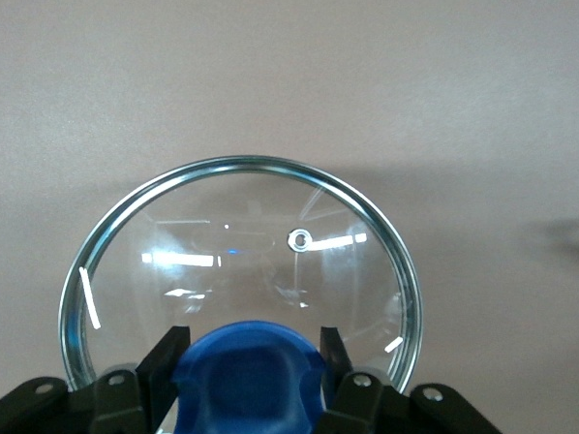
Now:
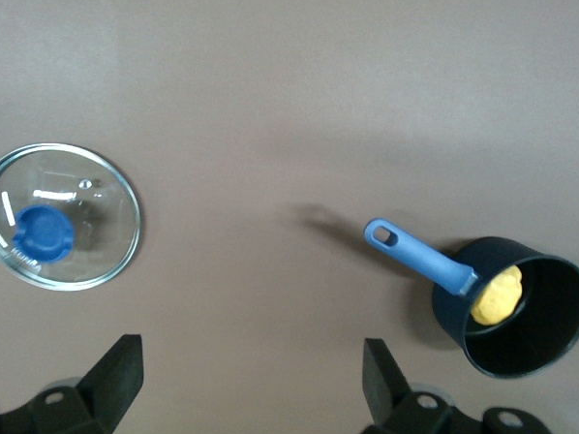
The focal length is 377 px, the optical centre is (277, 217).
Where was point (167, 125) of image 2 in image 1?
[367, 133]
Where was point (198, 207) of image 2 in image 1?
[415, 248]
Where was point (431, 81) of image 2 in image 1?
out of view
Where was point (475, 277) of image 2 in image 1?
out of view
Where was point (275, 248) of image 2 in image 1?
[524, 293]
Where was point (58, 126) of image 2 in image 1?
[217, 156]
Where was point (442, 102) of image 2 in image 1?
out of view
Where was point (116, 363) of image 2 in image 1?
on the gripper
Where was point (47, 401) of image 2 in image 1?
on the gripper
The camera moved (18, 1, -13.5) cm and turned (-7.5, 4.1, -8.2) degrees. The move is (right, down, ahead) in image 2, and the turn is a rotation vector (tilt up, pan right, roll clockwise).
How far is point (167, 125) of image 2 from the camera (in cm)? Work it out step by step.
In image 1: (367, 133)
Lens distortion: small
Corrected for the turn = (367, 133) rotated by (7.5, -4.1, 8.2) degrees = (356, 94)
Parallax in x = 356 - 167 = 189 px
Pixels from centre = 356 - 277 = 79 px
Depth = (focal length * move right - pixels from centre * move ahead) / parallax = (377 * 18 - 79 * (-13.5)) / 189 = (6786 - (-1066.5)) / 189 = 7852.5 / 189 = 41.5 cm
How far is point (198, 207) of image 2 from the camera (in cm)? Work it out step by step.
In image 1: (415, 248)
Lens distortion: small
Corrected for the turn = (415, 248) rotated by (7.5, -4.1, 8.2) degrees = (382, 216)
Parallax in x = 382 - 198 = 184 px
Pixels from centre = 382 - 277 = 105 px
Depth = (focal length * move right - pixels from centre * move ahead) / parallax = (377 * 18 - 105 * (-13.5)) / 184 = (6786 - (-1417.5)) / 184 = 8203.5 / 184 = 44.6 cm
